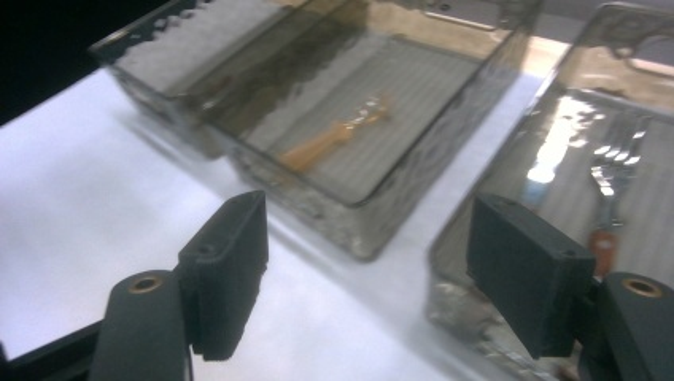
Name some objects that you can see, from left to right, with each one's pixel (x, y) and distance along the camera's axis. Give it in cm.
fork with brown handle: [304, 156]; 30.2 cm
clear plastic tray: [593, 156]; 26.9 cm
fork with brown handle: [612, 169]; 26.0 cm

